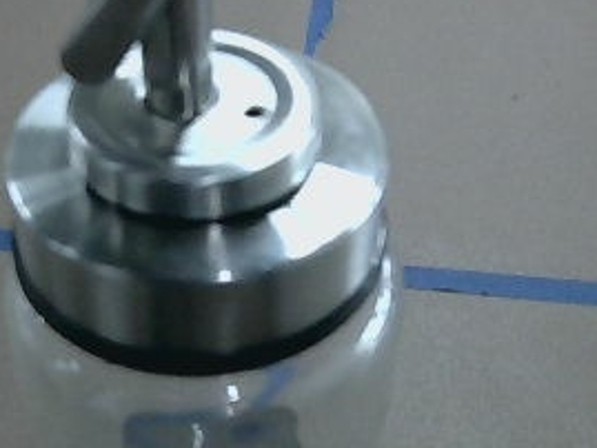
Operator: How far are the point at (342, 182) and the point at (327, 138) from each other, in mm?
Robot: approx 7 mm
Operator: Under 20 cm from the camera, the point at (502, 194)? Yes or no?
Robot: no
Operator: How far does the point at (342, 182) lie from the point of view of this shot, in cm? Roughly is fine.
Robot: Roughly 13 cm.
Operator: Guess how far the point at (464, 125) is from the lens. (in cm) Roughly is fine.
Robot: The camera is 40 cm from the point at (464, 125).
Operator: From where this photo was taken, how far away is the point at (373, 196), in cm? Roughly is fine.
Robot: I'd say 13 cm.
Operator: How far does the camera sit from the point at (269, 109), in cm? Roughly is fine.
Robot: 13 cm, roughly.
